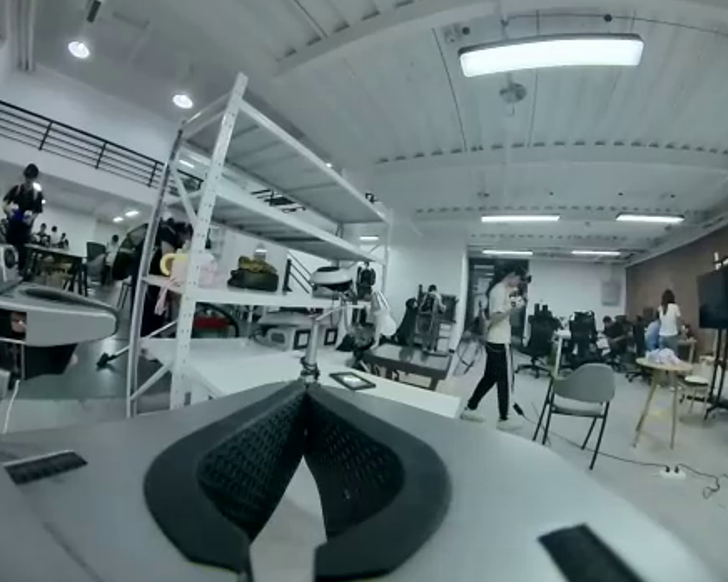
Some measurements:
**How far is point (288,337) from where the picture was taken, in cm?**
157.4

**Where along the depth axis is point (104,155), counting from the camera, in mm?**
3315

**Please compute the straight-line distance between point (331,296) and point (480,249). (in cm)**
479.3

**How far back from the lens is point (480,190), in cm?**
368.3

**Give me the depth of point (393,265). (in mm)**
6044

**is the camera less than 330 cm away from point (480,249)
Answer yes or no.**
no

